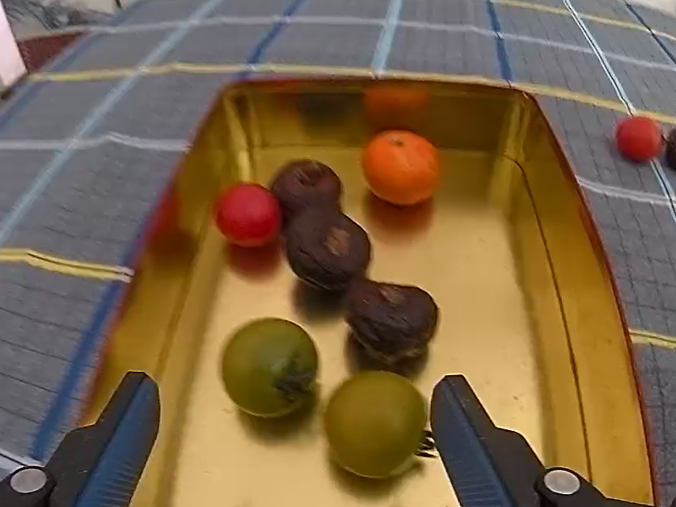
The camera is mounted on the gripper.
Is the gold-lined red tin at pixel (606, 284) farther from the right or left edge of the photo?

left

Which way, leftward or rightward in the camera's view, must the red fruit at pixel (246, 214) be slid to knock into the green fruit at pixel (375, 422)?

rightward

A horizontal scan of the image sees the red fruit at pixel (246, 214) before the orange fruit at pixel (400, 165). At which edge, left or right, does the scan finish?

right

